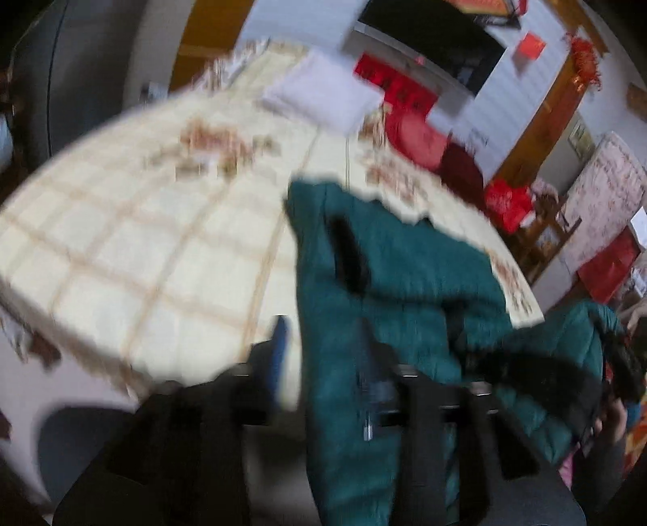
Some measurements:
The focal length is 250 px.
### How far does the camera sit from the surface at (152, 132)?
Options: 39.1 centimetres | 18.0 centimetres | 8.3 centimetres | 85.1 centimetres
39.1 centimetres

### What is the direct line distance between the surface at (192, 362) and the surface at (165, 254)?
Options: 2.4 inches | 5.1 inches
5.1 inches

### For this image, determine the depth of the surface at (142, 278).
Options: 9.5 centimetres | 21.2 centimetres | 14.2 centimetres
21.2 centimetres

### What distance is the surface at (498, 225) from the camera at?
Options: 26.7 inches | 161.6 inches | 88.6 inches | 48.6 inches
48.6 inches

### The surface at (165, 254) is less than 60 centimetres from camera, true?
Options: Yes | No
Yes

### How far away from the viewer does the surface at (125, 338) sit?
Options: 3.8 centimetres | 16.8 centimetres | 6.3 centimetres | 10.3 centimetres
16.8 centimetres

